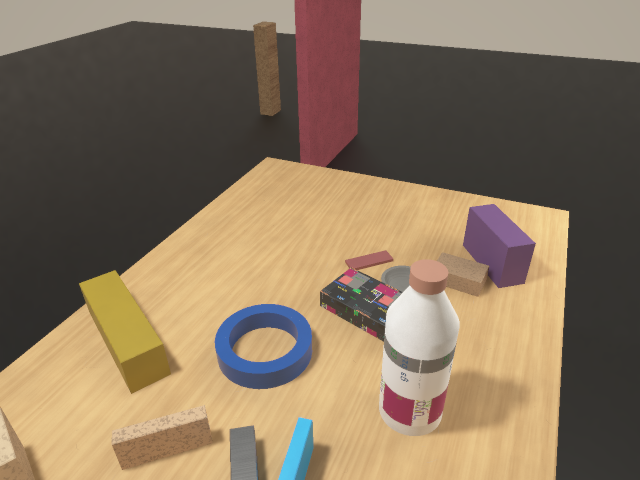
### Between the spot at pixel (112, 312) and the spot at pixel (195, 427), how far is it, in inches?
7.0

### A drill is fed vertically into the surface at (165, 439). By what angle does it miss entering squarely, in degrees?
90

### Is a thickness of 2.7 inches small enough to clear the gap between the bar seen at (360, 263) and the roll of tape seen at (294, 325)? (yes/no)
Yes

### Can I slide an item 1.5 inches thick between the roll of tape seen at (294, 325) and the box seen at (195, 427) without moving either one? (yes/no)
Yes

